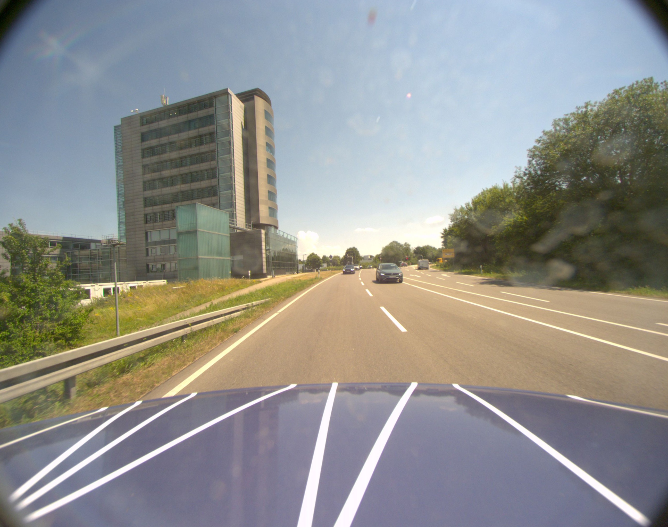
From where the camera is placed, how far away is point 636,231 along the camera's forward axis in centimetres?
1336

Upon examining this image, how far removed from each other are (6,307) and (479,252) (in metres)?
47.5

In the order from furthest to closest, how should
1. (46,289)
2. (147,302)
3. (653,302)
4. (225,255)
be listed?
(225,255), (147,302), (46,289), (653,302)

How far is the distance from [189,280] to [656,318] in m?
33.5

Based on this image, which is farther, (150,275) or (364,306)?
(150,275)

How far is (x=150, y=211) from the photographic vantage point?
1952 inches

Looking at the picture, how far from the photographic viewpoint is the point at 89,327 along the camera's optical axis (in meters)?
13.8

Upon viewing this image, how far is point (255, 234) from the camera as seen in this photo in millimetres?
41721

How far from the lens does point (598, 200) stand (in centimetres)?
1588

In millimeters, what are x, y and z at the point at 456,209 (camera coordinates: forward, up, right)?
(39118, 9404, 20174)

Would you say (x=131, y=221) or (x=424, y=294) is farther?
(x=131, y=221)

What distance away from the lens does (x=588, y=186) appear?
15605mm

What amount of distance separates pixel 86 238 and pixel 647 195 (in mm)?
93249

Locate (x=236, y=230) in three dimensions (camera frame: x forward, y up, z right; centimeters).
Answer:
(4523, 687, -1899)

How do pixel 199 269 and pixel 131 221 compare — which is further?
pixel 131 221

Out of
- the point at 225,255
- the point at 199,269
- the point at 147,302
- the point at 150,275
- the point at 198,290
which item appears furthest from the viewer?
the point at 150,275

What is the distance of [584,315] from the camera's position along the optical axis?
7.02 metres

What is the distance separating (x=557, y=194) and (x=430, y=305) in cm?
1875

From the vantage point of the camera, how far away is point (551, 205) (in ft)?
63.7

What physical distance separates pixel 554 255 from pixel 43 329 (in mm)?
32705

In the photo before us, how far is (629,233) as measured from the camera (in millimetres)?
13662

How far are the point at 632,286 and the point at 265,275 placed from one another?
1628 inches

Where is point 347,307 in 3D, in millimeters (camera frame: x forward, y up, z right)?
(9256, -1619, 482)
